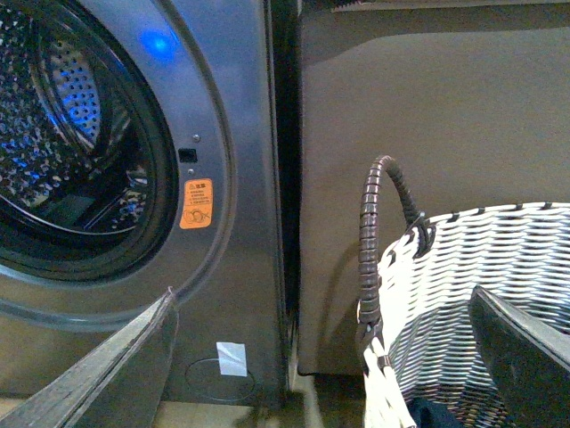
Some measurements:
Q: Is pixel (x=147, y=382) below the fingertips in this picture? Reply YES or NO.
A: YES.
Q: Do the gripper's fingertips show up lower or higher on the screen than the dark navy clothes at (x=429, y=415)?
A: Higher.
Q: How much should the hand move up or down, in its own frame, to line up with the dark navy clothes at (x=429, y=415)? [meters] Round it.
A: down 0.34
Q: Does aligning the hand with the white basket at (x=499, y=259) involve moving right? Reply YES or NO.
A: YES.
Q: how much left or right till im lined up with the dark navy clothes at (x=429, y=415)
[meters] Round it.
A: right 0.16
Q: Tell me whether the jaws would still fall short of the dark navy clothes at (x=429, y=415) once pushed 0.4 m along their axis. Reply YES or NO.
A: NO.
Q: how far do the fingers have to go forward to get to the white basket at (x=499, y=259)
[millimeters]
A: 234
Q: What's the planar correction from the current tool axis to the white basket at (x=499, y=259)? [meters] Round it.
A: right 0.22 and down 0.16
